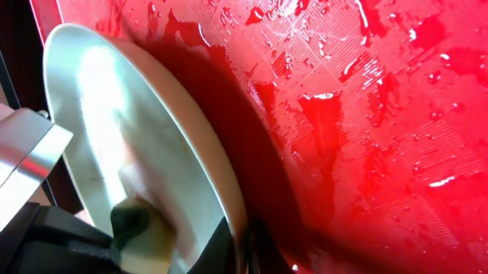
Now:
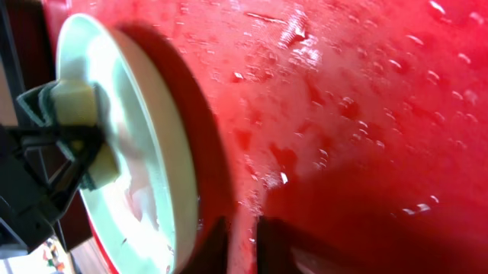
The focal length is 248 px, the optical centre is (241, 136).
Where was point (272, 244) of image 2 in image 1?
on the gripper
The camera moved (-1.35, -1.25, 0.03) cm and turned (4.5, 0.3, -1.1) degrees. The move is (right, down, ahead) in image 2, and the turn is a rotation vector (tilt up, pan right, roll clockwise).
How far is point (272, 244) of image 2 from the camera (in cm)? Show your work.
In image 1: it moves with the camera, so can't triangulate
Depth by eye: about 6.8 cm
